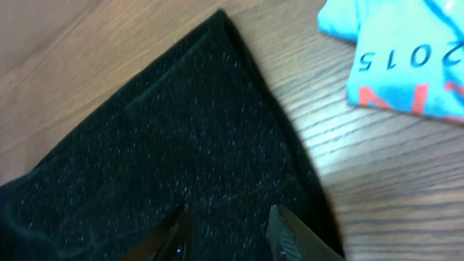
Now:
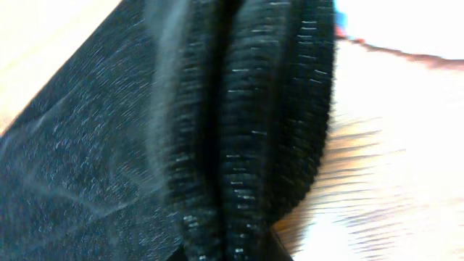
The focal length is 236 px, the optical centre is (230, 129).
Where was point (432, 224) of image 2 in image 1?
out of view
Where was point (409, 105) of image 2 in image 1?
out of view
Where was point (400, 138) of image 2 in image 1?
out of view
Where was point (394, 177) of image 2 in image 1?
out of view
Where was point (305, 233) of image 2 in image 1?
out of view
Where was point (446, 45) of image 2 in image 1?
out of view
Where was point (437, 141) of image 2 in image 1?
out of view
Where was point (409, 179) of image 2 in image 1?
out of view
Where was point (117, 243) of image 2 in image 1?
out of view
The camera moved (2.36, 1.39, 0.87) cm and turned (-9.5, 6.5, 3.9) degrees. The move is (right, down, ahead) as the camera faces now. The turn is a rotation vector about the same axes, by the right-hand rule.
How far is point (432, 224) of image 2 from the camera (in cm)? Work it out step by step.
Same point in image 1: out of view, so can't triangulate
Depth: about 17.4 cm
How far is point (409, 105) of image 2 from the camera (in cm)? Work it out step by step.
Same point in image 1: out of view, so can't triangulate
Depth: about 17.4 cm
